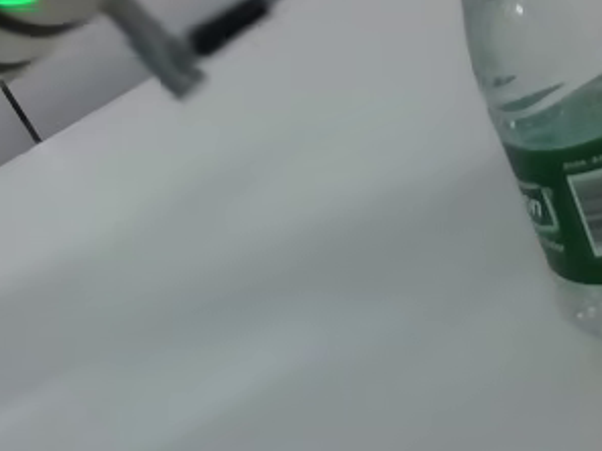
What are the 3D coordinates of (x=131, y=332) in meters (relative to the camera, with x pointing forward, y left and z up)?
(0.570, 0.079, -0.050)

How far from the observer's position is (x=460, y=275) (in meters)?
0.496

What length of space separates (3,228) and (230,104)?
0.515ft

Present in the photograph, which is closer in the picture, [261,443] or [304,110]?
[261,443]

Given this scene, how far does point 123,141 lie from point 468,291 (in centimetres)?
36.3

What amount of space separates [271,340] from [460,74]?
0.215m

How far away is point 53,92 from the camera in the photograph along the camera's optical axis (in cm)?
87.5

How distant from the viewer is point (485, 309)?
46.8 centimetres

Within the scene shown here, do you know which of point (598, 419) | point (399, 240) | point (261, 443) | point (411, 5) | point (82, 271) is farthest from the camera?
point (411, 5)

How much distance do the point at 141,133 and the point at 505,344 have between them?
15.63 inches

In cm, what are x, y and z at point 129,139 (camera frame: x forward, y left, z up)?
(78.7, 10.9, 5.4)

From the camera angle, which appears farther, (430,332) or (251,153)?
(251,153)

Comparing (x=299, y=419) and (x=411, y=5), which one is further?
(x=411, y=5)

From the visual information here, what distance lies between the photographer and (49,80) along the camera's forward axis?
0.871 meters

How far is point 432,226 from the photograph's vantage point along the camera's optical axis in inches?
21.11

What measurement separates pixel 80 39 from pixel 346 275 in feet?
1.356

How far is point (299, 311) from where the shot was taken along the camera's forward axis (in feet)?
1.717

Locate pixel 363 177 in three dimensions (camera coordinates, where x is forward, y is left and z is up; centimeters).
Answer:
(60.4, -3.0, 2.3)

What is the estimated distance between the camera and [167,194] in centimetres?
68.7

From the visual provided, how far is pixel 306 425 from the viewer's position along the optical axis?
0.452 metres

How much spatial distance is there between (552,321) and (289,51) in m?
0.395

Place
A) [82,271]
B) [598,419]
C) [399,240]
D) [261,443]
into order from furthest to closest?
[82,271] → [399,240] → [261,443] → [598,419]

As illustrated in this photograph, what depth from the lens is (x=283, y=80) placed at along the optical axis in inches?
29.89
